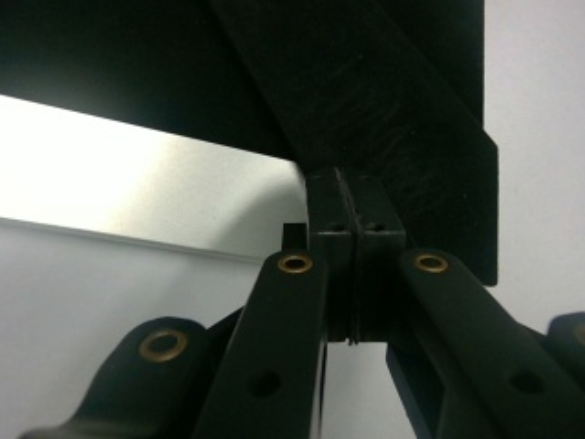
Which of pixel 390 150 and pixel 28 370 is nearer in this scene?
pixel 28 370

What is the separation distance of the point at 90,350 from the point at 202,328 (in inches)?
1.94

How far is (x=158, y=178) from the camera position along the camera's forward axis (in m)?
0.108

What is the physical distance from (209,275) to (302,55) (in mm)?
68

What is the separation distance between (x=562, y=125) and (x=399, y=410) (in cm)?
13.2

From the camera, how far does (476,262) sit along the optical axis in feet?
0.401

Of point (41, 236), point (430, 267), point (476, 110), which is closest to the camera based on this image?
point (430, 267)

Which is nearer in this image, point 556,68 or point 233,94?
point 233,94

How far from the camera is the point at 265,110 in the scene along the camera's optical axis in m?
0.111

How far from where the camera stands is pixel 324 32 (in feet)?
0.398

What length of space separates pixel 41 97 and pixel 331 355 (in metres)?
0.104

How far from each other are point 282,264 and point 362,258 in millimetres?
17

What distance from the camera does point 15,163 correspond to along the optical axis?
0.327 feet

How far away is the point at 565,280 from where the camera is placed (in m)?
0.141

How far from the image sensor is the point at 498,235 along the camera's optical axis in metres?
0.136

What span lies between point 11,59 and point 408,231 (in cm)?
11.5

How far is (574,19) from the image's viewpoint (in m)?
0.174

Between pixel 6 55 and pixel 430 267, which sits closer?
pixel 430 267

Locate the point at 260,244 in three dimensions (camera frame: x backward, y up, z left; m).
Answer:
(-0.113, -0.007, 0.009)

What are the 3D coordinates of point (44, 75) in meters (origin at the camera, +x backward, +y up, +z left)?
(-0.106, 0.038, 0.065)

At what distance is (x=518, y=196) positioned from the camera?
0.143 meters

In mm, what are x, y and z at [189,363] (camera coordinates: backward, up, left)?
(-56, -20, 14)

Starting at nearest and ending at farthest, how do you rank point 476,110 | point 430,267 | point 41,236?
point 430,267
point 41,236
point 476,110
